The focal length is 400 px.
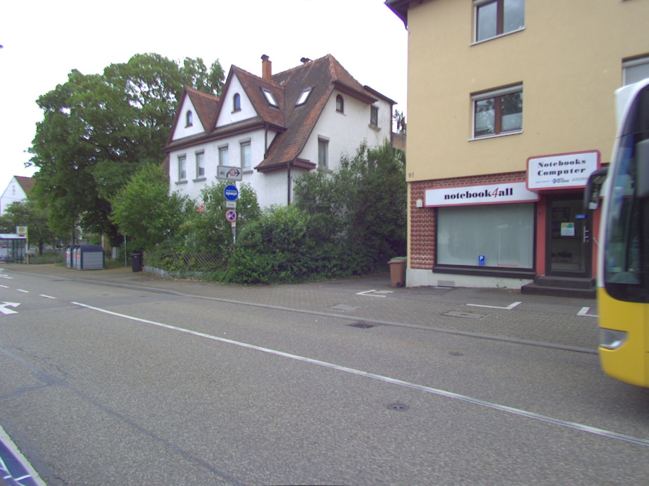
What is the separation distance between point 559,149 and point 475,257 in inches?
144

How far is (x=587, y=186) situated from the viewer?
383 inches

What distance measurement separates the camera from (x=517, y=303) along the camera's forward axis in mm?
10139

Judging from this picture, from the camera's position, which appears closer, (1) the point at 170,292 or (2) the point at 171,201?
(1) the point at 170,292

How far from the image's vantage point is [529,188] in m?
10.5

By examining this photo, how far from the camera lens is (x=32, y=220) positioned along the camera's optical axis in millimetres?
39520

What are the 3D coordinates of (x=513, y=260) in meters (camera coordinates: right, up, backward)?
(5.46, -0.49, -11.92)

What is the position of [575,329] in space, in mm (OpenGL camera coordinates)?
(4459, -1502, -7375)

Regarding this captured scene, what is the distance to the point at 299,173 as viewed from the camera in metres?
17.3

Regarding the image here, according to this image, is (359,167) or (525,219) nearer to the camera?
(525,219)

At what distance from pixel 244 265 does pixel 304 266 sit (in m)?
2.38

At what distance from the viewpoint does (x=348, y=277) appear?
58.4 ft

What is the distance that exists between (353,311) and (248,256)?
590 cm

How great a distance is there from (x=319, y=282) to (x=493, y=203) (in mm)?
7311

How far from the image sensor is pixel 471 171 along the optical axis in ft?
40.4

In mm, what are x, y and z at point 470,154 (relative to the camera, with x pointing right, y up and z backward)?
(4385, 2604, -12315)

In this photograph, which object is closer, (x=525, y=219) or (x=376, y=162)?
(x=525, y=219)

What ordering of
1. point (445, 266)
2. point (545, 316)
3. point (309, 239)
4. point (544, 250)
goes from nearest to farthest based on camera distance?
point (545, 316)
point (544, 250)
point (445, 266)
point (309, 239)

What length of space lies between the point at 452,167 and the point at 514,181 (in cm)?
185

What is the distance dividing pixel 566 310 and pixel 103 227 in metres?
33.4

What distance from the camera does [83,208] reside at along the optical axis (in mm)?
30009

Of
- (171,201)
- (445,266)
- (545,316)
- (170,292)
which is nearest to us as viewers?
(545,316)

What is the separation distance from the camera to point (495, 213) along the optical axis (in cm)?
1218
